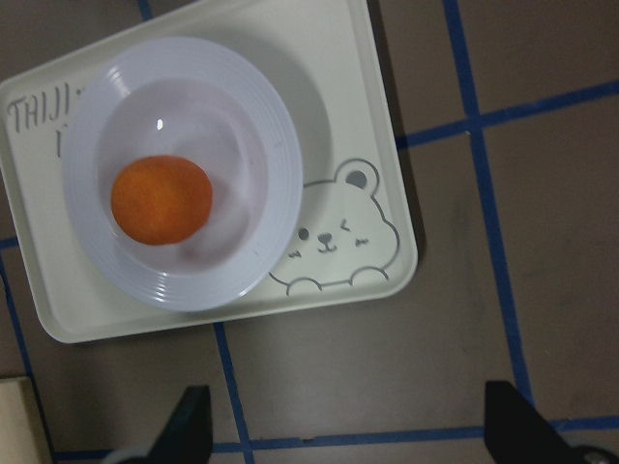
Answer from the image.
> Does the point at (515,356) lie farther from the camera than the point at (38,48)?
no
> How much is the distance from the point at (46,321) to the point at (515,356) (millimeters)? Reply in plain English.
The point at (515,356) lies at a distance from the point at (46,321) of about 436mm.
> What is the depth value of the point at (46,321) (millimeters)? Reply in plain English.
The image puts the point at (46,321) at a depth of 453mm.
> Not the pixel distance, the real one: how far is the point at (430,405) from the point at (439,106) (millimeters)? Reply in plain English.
Measured in 3D, the distance from the point at (430,405) to the point at (439,106) is 234mm.
